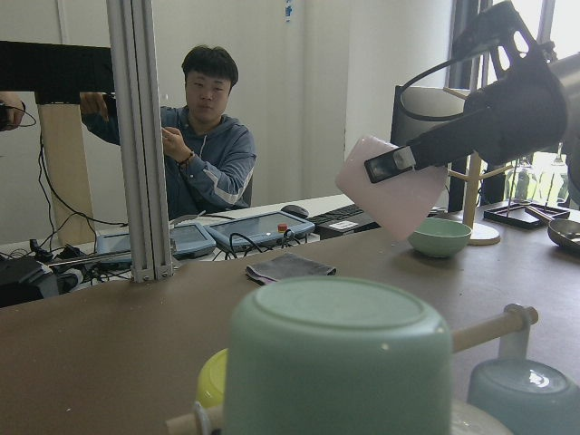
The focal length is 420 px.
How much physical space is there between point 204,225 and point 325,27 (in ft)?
5.51

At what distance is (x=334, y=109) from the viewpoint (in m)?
2.53

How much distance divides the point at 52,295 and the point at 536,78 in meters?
0.78

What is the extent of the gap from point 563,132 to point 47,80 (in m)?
1.18

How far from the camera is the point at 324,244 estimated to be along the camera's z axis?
94.5cm

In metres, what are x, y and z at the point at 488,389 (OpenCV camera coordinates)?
(0.113, 0.097, 0.240)

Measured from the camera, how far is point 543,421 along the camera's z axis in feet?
0.71

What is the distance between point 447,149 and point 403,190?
5.1cm

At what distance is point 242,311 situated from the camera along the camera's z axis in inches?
5.21

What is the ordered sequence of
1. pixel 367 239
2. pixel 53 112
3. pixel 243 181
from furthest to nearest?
1. pixel 243 181
2. pixel 53 112
3. pixel 367 239

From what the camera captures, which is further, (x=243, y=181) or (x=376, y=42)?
(x=376, y=42)

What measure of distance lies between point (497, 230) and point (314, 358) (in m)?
1.03

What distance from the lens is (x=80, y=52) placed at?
112.7 centimetres

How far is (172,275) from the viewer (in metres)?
0.76

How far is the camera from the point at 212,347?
0.55 meters

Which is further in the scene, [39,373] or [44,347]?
[44,347]

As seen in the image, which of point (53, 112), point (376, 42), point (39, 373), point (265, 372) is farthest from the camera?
point (376, 42)

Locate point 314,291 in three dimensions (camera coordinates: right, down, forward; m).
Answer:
(0.008, 0.024, 0.141)

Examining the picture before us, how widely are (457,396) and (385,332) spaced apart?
0.41 metres

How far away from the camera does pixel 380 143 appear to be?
0.39m

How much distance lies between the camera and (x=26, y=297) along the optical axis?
70.0 centimetres

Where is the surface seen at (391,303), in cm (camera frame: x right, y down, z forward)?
(3.6, 3.0, 15.0)

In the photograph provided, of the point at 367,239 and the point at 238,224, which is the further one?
the point at 238,224
